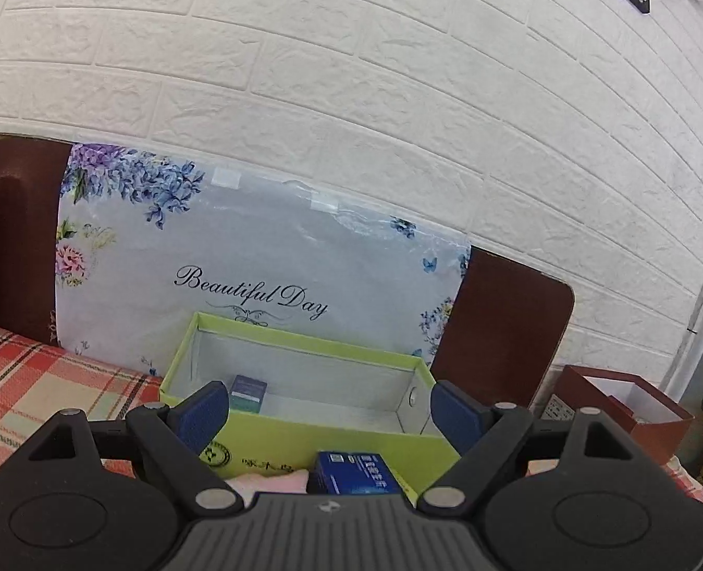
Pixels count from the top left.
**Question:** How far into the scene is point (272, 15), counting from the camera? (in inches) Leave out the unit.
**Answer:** 13.7

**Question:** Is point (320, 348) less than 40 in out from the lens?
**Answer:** Yep

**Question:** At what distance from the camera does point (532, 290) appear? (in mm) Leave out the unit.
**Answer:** 495

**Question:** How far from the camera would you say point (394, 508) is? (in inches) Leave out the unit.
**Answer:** 2.3

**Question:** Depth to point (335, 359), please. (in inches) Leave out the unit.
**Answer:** 17.9

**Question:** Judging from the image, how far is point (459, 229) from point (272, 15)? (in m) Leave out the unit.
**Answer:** 0.340

